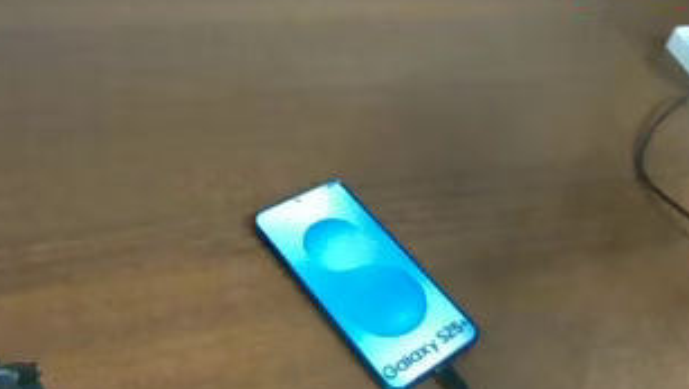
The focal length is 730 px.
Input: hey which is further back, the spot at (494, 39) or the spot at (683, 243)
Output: spot at (494, 39)
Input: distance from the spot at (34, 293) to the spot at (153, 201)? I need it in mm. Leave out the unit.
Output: 98
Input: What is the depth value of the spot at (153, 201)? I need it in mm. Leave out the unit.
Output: 511
